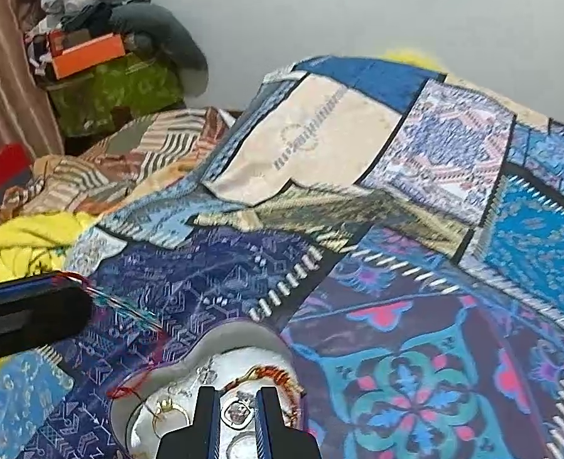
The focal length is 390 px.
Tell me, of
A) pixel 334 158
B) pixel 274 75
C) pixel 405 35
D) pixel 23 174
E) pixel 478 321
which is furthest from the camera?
pixel 405 35

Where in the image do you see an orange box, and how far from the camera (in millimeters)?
[89,56], 1236 millimeters

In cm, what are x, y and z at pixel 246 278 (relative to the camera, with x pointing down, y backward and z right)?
(3.3, -26.1, -2.4)

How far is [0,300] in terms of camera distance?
91mm

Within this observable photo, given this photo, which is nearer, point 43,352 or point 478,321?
point 478,321

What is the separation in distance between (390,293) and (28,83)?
180.4 cm

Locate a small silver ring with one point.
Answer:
[237,412]

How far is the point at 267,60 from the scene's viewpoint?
146.2 cm

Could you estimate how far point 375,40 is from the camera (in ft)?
4.03

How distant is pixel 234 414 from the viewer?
167 millimetres

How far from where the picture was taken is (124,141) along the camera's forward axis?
1.03 meters

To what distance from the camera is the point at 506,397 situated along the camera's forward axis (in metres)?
0.17

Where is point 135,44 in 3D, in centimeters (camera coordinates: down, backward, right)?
(-76.4, -134.7, -54.0)

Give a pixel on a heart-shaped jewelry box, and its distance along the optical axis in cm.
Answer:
(237, 337), 19.9 cm

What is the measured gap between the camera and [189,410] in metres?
0.17

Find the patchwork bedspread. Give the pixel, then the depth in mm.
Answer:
(432, 392), 183 mm

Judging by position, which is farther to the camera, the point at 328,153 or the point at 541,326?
the point at 328,153

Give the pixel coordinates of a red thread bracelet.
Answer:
[161,346]

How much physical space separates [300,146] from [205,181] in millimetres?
138

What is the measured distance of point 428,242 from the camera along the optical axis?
0.30 meters

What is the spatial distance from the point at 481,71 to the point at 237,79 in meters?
0.97

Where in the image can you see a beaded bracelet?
[273, 373]

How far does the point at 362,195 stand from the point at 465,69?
100.0 centimetres
